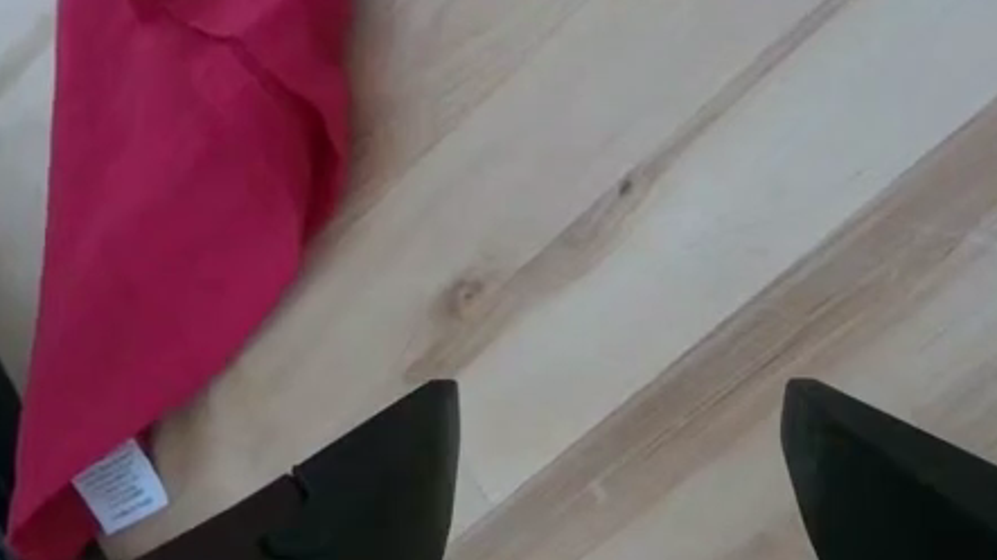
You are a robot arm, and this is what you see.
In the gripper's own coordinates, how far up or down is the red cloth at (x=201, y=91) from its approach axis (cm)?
3.8 up
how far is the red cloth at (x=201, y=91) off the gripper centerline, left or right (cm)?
11.3 left
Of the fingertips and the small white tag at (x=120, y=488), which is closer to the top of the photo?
the fingertips
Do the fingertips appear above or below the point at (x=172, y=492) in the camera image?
above
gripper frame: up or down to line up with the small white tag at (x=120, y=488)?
down
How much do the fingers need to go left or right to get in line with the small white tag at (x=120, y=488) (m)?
0.159 left
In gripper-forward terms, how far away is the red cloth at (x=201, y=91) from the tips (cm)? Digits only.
11.8
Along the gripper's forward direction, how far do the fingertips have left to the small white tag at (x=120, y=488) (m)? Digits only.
0.110
